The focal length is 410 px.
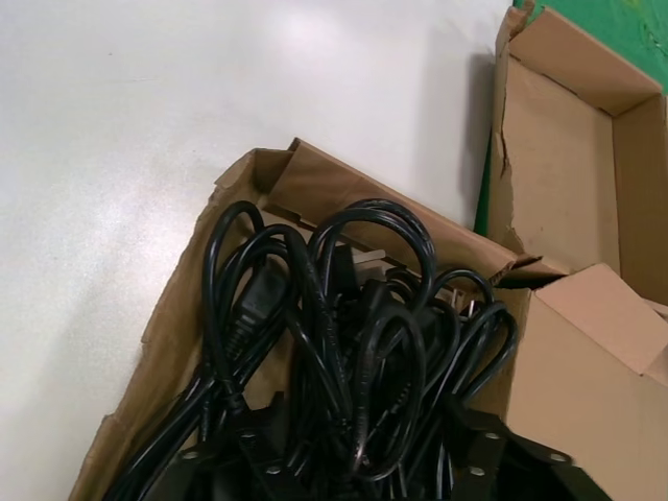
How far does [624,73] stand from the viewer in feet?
1.31

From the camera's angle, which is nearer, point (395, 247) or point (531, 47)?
point (395, 247)

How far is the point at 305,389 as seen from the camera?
227mm

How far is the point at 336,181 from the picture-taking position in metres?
0.24

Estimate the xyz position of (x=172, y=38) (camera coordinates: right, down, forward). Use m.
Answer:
(-0.113, -0.149, 0.281)

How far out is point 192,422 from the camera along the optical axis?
0.680ft

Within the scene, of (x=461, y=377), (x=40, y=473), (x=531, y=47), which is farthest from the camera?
(x=531, y=47)

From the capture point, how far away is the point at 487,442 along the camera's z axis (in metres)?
0.13

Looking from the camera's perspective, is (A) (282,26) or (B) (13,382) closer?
(B) (13,382)

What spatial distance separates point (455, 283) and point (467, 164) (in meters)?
0.12

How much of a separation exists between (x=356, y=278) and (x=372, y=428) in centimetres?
8.4

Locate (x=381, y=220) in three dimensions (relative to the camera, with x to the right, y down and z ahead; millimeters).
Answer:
(25, -18, 231)

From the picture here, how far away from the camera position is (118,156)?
24.9cm

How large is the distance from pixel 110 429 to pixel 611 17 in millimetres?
660

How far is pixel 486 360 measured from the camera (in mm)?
262

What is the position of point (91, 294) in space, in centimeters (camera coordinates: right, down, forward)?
(-13.6, 2.3, 22.6)

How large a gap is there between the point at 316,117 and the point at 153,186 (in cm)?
13.0

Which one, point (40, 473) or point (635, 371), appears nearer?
point (40, 473)

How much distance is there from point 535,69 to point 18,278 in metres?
0.46

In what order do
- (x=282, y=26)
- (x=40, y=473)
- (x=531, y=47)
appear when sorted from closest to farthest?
(x=40, y=473)
(x=282, y=26)
(x=531, y=47)

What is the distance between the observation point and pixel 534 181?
1.234 feet

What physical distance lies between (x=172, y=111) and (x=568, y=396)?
13.75 inches

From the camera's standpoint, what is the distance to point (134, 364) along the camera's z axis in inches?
8.90
